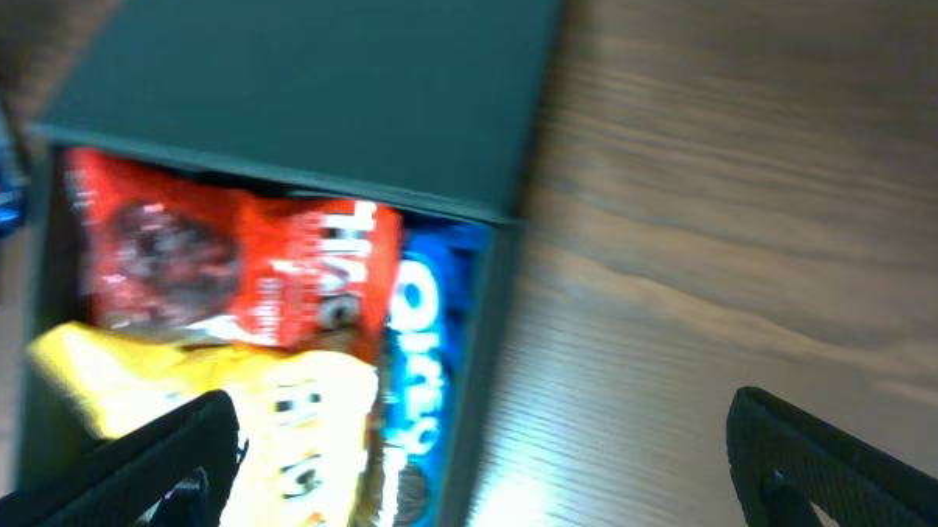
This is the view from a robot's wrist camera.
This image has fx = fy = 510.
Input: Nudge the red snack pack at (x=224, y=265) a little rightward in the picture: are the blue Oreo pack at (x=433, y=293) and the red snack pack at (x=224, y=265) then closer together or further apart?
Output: closer together
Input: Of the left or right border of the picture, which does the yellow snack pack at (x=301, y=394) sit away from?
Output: right
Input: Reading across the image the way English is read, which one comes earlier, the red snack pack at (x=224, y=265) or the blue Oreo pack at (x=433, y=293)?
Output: the red snack pack
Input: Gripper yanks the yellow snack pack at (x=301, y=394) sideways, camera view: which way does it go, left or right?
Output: right
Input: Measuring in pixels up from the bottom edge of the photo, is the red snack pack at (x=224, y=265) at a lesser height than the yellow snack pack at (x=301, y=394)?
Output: no
